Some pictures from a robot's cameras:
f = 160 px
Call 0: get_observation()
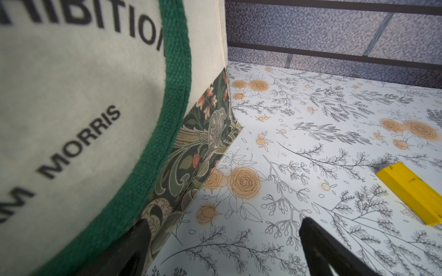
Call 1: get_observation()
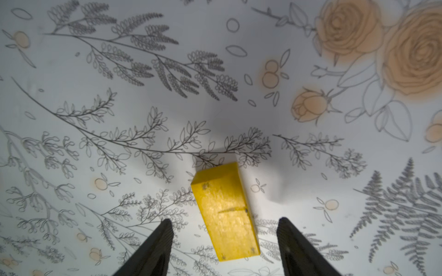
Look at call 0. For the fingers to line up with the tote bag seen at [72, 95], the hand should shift 5.4 centimeters left.
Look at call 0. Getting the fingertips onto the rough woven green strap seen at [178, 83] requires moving 2.7 centimeters left, 7.2 centimeters up and 3.6 centimeters forward.
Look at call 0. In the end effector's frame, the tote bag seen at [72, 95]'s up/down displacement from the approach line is 7.6 centimeters up.
